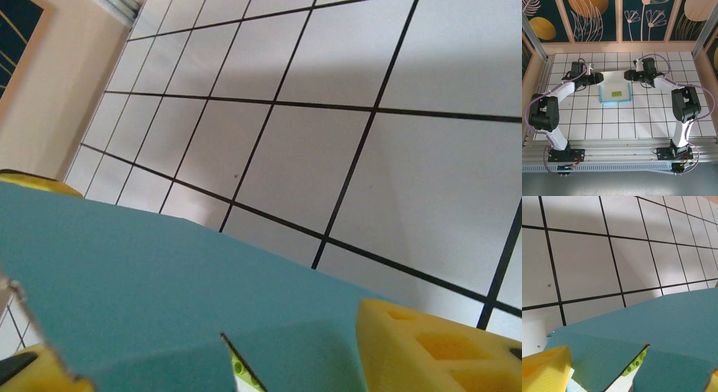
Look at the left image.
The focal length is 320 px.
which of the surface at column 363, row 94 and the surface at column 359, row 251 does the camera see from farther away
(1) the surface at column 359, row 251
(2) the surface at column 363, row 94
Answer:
2
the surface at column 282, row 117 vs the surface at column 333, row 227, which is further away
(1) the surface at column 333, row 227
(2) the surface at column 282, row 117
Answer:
2
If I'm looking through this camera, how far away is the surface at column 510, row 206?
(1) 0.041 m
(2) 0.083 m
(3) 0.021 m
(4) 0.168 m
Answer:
4
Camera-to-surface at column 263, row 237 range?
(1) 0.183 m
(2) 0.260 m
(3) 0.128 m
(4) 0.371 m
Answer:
2
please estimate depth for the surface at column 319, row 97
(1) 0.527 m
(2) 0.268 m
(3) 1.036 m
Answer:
2
